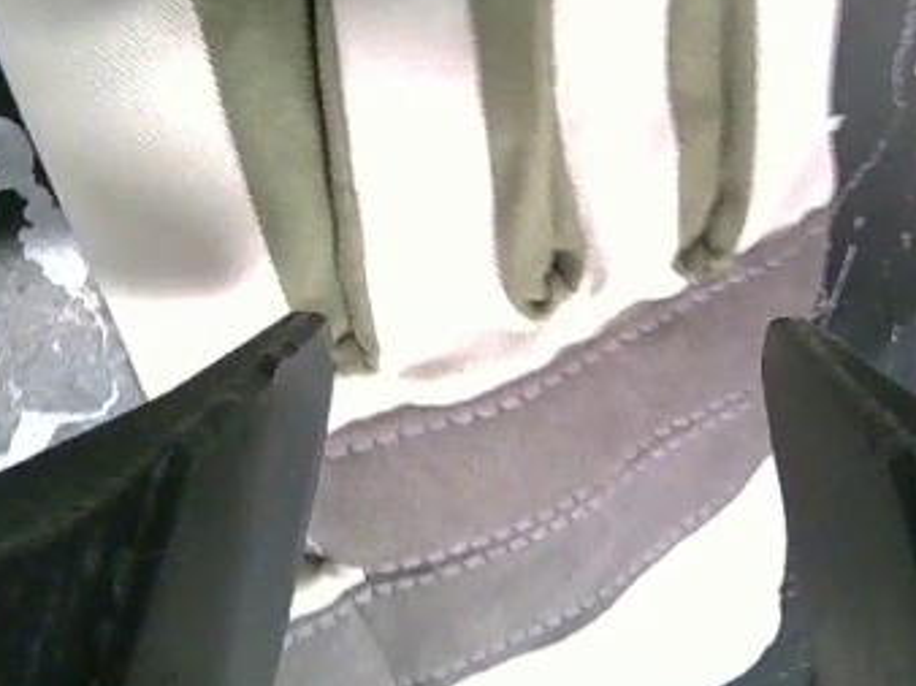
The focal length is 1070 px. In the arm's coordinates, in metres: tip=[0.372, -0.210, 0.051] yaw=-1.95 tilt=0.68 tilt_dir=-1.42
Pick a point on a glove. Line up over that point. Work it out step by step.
Glove: at (521, 142)
Where the gripper would land: (458, 257)
Gap right in the image ≈ 0.012 m
Gap up in the image ≈ 0.018 m
Image right, in the arm's axes = (cos(yaw), sin(yaw)) = (cos(-1.95), sin(-1.95)) = (-0.370, -0.929)
Image up, in the arm's axes = (-sin(yaw), cos(yaw)) = (0.929, -0.370)
Move = gap right * image right + gap up * image up = 0.012 * (-0.370, -0.929) + 0.018 * (0.929, -0.370) = (0.012, -0.018) m
New position = tip + move = (0.372, -0.210) + (0.012, -0.018) = (0.384, -0.228) m
Length of the move = sqrt(0.012^2 + (-0.018)^2) = 0.022 m
Lined up to begin with (within 0.02 m)? 0.022 >= 0.02, so no
